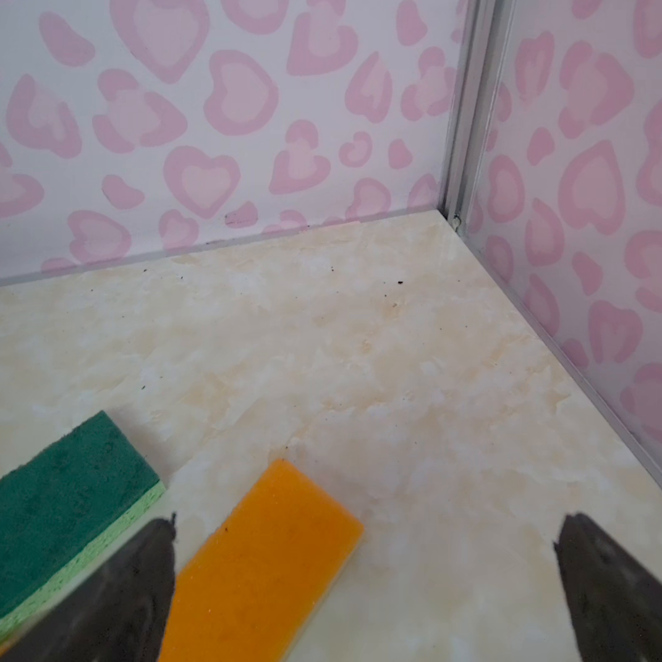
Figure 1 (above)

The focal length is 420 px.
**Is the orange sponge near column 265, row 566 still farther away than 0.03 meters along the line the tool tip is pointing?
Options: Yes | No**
Yes

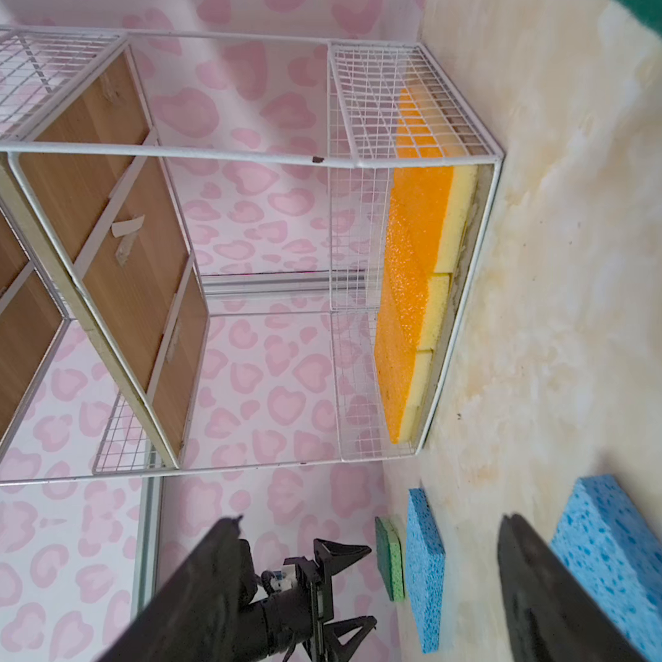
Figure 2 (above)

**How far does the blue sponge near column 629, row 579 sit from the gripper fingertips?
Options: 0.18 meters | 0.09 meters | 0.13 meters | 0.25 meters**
0.09 meters

